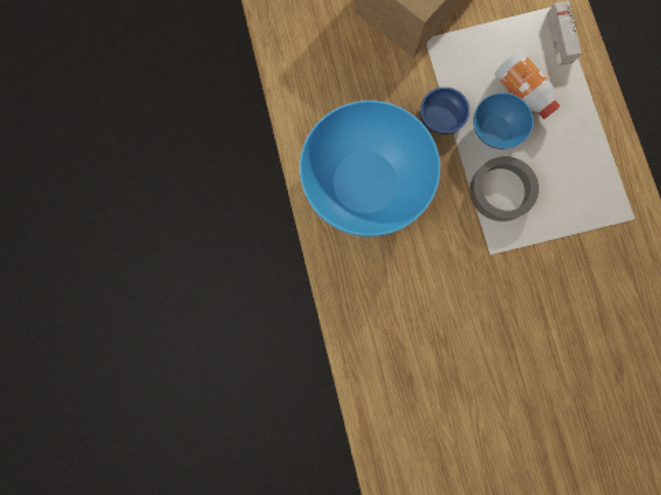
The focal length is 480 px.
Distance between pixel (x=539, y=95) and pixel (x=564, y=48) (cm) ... 10.7
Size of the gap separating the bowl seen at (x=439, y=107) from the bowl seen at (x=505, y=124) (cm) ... 0.9
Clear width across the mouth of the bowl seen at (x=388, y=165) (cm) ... 20.1
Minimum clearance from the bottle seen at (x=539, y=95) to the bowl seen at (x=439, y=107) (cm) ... 6.3
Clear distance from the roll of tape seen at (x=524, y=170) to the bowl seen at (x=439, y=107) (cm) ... 6.9
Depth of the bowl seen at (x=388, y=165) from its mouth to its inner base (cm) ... 7.9
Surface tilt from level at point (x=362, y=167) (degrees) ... 0
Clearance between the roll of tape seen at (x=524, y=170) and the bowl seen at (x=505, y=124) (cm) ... 1.1
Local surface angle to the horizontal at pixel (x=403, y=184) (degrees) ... 34
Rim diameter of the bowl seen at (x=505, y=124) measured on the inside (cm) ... 8.9
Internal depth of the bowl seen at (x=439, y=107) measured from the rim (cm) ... 1.6
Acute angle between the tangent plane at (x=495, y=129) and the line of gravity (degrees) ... 90
